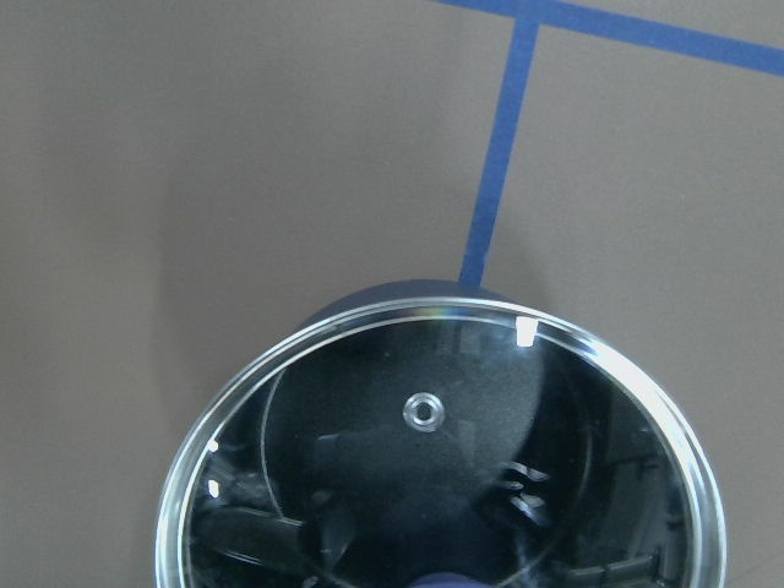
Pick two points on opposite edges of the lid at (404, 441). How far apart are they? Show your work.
True size ~ 16.7 cm
Edge pixels: (185, 441), (695, 441)
Apparent size = 695 - 185 = 510 px
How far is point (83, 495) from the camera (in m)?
0.27
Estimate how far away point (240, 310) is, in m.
0.25
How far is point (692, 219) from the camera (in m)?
0.24
